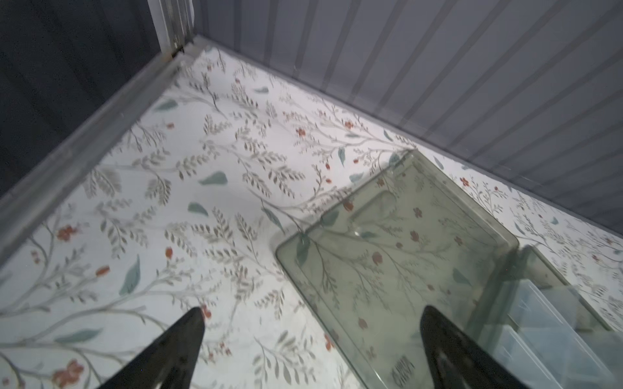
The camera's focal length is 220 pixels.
closer to camera (point (380, 205) vs point (457, 351)): point (457, 351)
point (553, 32) distance from lens: 285 mm
nearest pick (point (400, 35), point (352, 90)): point (400, 35)
lens-to-point (257, 199) distance: 267 mm
point (308, 17) z distance from camera: 336 mm
Euclidean distance point (380, 205) to point (457, 351): 255 mm
point-to-point distance point (257, 199)–point (400, 35): 309 mm
